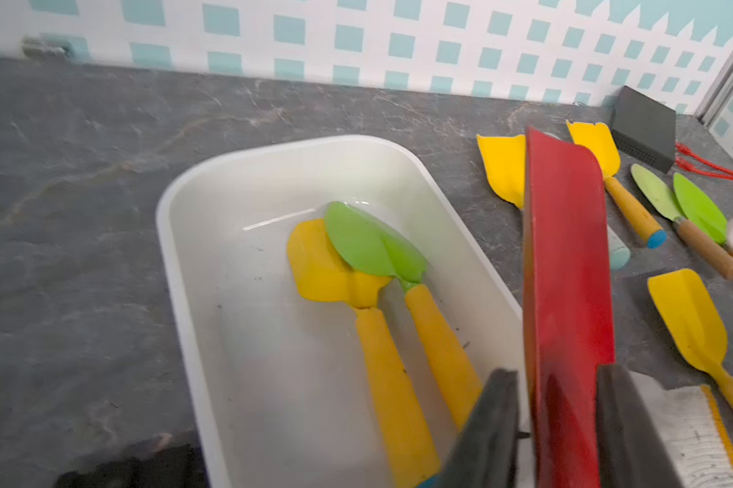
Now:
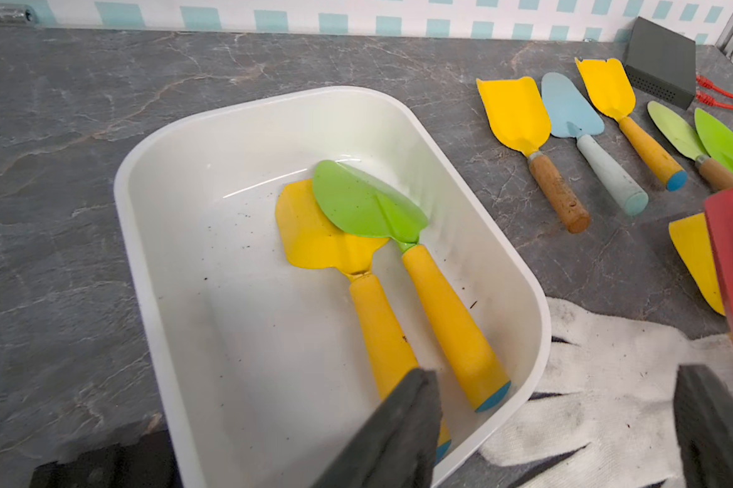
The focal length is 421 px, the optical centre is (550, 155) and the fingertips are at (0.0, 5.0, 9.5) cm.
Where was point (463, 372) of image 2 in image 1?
[457, 408]
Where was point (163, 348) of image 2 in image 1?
[197, 363]
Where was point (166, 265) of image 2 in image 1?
[193, 290]
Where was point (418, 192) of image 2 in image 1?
[419, 236]
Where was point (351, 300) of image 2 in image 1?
[356, 333]
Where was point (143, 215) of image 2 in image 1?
[180, 242]
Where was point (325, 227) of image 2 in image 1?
[336, 263]
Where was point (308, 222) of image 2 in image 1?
[319, 257]
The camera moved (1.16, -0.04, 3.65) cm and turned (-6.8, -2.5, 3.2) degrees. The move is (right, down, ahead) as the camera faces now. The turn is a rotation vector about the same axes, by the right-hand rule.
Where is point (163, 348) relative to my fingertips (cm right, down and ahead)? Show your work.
In image 1: (197, 363)
Lens distortion: small
Without the rotation = (197, 363) rotated by (6.8, 2.5, -3.2) degrees = (253, 315)
Parallax in x = 253 - 163 = 90 px
Pixels from centre = 253 - 550 = -297 px
Depth = (focal length × move right - pixels from centre × move ahead) / parallax = (421 × 1.16 - (-297) × 3.65) / 90 = (488.36 - (-1084.05)) / 90 = 1572.41 / 90 = 17.5 cm
Right of the camera ≈ -16.2 cm
Down from the camera ≈ 7.5 cm
Offset = (right, down, depth) - fingertips = (-16.2, 7.5, 17.5) - (0.0, 5.0, 9.5) = (-16.2, 2.5, 8.0) cm
Between the fingers? no
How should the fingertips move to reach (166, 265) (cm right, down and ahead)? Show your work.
In image 1: (193, 290)
Lens distortion: small
Without the rotation = (193, 290) rotated by (6.8, 2.5, -3.2) degrees = (240, 251)
Parallax in x = 240 - 166 = 74 px
Pixels from centre = 240 - 550 = -310 px
Depth = (focal length × move right - pixels from centre × move ahead) / parallax = (421 × 1.16 - (-310) × 3.65) / 74 = (488.36 - (-1131.5)) / 74 = 1619.86 / 74 = 21.9 cm
Right of the camera ≈ -20.1 cm
Down from the camera ≈ 5.4 cm
Offset = (right, down, depth) - fingertips = (-20.1, 5.4, 21.9) - (0.0, 5.0, 9.5) = (-20.1, 0.4, 12.4) cm
Between the fingers? no
